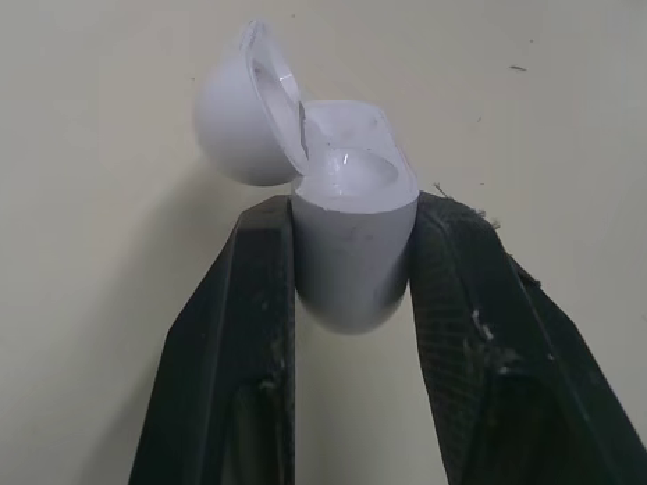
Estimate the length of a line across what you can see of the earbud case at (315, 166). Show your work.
True size: about 4.9 cm
Endpoints: (236, 45), (401, 297)
Apparent size = sqrt((401 - 236)^2 + (297 - 45)^2) = 301 px
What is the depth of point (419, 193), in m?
0.086
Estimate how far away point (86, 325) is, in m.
0.127
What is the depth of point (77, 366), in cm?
12.0
